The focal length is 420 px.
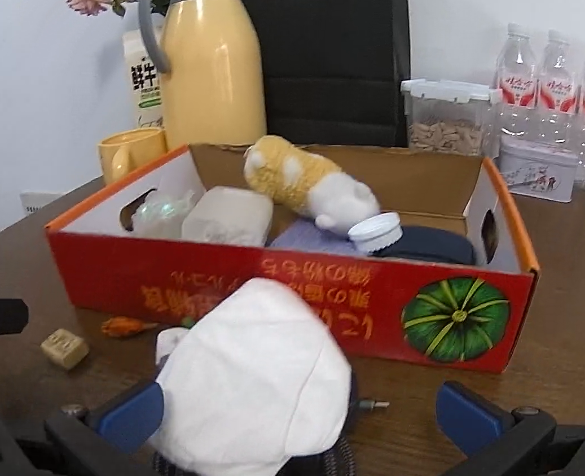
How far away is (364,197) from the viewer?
342 millimetres

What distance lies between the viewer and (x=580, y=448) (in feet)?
0.202

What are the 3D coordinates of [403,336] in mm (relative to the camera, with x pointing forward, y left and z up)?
(224, -62, -54)

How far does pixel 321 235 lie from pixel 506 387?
208mm

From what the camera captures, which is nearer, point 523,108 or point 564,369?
point 564,369

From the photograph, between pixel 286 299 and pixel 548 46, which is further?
pixel 548 46

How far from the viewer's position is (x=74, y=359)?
0.244 m

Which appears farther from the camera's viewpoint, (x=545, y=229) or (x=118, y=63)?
(x=118, y=63)

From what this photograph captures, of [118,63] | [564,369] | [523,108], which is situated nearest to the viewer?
[564,369]

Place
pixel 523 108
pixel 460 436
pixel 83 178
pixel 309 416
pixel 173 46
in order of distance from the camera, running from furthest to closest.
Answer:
pixel 83 178
pixel 523 108
pixel 173 46
pixel 309 416
pixel 460 436

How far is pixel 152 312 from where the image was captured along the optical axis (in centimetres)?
27.8

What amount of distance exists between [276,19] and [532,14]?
1.238 feet

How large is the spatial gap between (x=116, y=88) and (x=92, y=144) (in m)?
0.182

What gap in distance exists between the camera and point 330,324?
23.6 cm

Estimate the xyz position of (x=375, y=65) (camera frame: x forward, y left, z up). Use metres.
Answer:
(0.516, -0.107, 0.230)

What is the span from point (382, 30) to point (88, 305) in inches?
18.24

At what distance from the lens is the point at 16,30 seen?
0.924 metres

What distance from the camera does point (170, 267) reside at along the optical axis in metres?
0.249

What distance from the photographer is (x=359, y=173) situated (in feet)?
1.385

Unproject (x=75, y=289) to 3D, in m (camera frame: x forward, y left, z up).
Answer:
(0.296, 0.170, -0.037)

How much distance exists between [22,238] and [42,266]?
116 millimetres

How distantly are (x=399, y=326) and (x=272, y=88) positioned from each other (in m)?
0.476
